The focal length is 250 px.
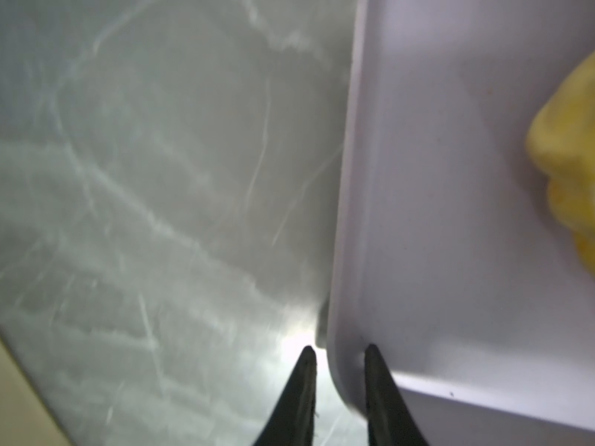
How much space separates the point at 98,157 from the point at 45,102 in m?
0.031

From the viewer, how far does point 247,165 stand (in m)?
0.096

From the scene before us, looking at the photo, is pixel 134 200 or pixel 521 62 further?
pixel 134 200

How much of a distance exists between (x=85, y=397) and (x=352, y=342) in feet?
0.469

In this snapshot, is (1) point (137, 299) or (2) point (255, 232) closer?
(2) point (255, 232)

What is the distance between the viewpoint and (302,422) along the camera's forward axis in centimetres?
7.0

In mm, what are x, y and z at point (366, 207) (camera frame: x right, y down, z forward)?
(26, -5, 88)

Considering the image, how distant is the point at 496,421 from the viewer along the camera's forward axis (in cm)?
8.5

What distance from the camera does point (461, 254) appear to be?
0.081 m

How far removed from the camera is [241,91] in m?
0.091

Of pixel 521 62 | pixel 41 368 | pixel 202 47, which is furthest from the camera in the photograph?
pixel 41 368

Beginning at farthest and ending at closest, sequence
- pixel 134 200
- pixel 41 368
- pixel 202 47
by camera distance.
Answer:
pixel 41 368
pixel 134 200
pixel 202 47

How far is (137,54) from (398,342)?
0.459ft

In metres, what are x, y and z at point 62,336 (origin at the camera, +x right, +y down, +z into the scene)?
(-0.112, 0.051, 0.145)

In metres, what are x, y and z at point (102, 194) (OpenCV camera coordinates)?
(-0.079, -0.011, 0.118)

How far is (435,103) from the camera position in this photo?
0.076 metres

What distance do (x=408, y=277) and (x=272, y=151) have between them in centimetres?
6.6

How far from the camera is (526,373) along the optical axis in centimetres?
8.2

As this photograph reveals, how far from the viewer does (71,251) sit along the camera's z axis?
0.132m

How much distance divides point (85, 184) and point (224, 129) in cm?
6.9

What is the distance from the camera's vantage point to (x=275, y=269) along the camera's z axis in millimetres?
101

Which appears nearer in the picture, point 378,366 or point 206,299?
point 378,366

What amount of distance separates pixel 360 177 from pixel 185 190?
0.068 metres
